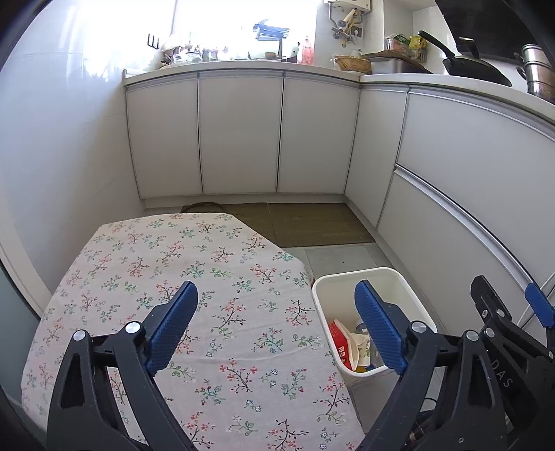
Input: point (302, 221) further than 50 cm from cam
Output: Yes
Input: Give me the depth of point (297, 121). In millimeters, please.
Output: Point (297, 121) sits about 955 mm away.
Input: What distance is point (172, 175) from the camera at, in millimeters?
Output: That's 1015 mm.
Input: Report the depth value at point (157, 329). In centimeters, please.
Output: Close to 6.8 cm.
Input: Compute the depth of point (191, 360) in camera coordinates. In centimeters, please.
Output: Maybe 25.8 cm.
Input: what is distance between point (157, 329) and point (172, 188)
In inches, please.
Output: That's roughly 45.3 in.
